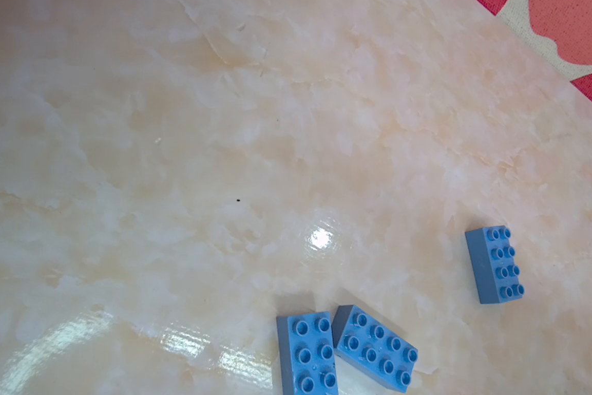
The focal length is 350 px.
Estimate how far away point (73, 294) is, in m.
0.19
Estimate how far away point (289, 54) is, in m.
0.29
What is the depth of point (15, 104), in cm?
20.1
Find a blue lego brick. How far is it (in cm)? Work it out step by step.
Pixel: (369, 346)
Opposite edges: (358, 368), (387, 328)
Span in pixels = √((387 - 358)² + (368 - 328)²) = 49 px
Physical span ≈ 3.3 cm
Depth = focal length · physical span / span in pixels = 350 · 3.3 / 49 = 23.6 cm
